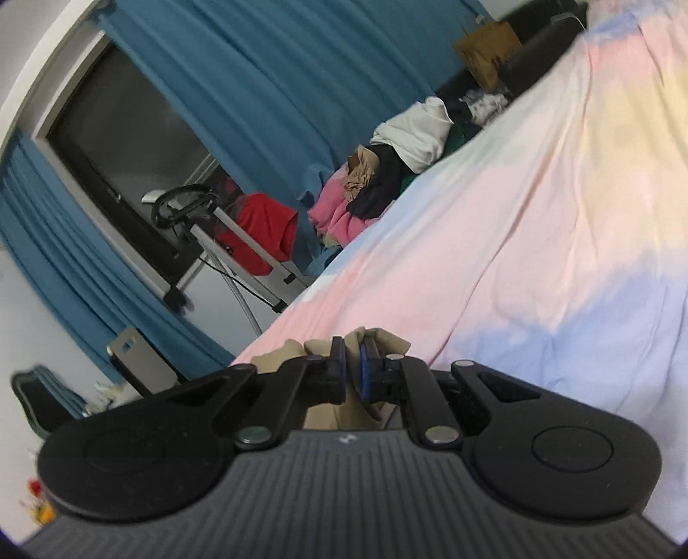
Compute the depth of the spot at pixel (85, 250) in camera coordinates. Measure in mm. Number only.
1284
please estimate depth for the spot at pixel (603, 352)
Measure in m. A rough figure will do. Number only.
0.14
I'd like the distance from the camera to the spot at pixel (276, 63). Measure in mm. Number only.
1244
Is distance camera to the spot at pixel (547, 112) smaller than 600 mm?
Yes
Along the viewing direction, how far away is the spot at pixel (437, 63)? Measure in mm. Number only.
1312
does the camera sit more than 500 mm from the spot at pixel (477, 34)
Yes
